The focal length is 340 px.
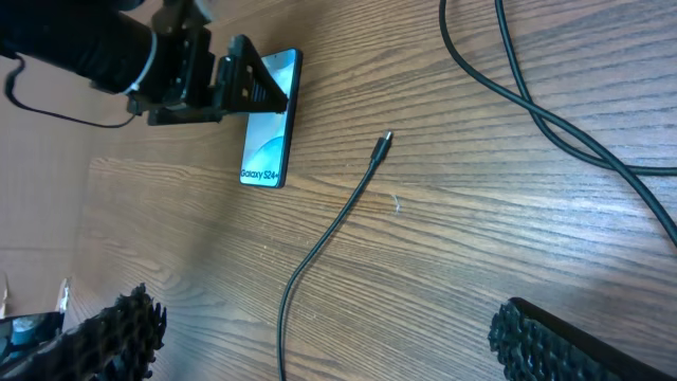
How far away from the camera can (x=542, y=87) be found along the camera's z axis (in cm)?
22.5

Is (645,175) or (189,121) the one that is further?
(189,121)

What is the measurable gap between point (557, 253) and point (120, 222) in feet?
2.346

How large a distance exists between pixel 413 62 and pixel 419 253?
0.518ft

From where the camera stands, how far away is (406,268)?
27.0cm

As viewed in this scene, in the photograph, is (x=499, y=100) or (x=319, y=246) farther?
(x=319, y=246)

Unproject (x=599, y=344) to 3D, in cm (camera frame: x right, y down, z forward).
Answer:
(5.2, 3.1, 6.7)

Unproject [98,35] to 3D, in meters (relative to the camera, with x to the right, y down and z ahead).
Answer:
(-0.159, -0.103, 0.228)

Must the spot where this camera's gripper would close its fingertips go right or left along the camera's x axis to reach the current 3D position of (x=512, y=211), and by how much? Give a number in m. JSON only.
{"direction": "right", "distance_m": 0.118}

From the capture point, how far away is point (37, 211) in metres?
0.766

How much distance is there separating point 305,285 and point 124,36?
0.253 metres

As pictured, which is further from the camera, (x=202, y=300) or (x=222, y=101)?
(x=202, y=300)

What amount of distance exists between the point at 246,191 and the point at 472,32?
28.7 cm

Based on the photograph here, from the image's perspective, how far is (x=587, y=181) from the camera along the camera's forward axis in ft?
0.666

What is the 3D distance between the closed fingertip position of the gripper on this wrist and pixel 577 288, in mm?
179

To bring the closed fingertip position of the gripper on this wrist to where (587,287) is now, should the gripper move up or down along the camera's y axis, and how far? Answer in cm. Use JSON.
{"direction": "down", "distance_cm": 2.2}

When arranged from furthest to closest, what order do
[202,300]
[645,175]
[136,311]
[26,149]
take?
[26,149], [202,300], [645,175], [136,311]

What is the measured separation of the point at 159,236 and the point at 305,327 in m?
0.340

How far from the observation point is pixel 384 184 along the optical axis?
0.960 feet

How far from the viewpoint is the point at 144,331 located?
0.281ft

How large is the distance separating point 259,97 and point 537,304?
26.6cm

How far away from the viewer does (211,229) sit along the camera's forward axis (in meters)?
0.454

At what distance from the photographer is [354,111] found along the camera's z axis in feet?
1.060

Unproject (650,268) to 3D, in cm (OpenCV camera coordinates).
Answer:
(16.8, 4.2, 18.1)

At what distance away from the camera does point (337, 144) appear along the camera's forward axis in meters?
0.331

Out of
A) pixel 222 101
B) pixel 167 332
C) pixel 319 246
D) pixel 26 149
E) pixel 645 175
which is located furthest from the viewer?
pixel 26 149

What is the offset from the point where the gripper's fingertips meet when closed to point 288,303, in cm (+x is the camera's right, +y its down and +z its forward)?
(-4.8, 8.1, 25.2)
